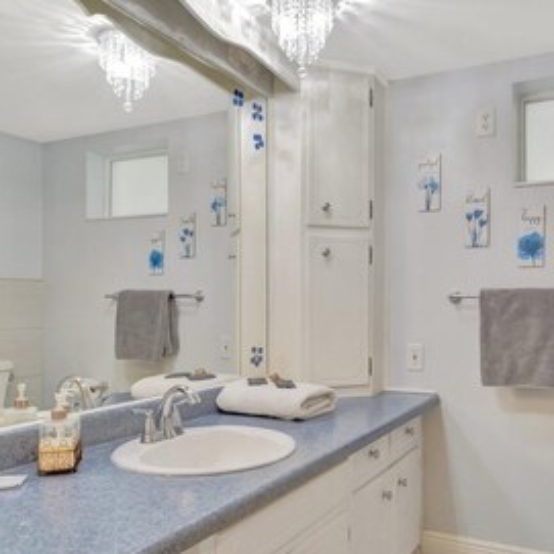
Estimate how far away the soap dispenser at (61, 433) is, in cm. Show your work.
Edge pixels: (58, 391), (58, 474)
True size ≈ 19.3 cm
Size in pixels = 474 − 391 = 83 px
Focal length ≈ 540 px
Depth = focal length × true size / size in pixels = 540 × 19.3 / 83 = 125.6 cm
